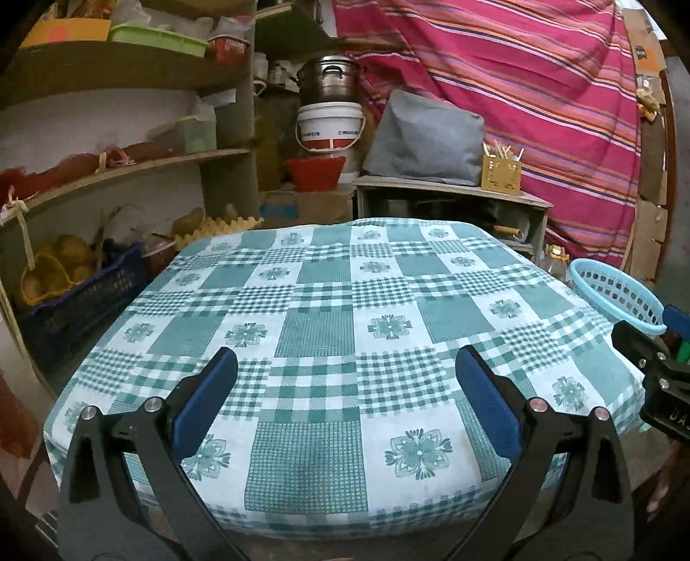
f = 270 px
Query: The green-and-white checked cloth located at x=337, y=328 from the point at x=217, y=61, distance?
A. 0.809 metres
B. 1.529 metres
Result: A
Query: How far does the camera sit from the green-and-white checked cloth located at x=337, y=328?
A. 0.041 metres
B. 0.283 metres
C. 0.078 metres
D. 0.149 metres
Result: B
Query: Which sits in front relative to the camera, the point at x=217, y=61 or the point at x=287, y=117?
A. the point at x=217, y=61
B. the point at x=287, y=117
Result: A
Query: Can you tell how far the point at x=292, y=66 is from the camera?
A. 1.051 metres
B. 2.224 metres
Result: A
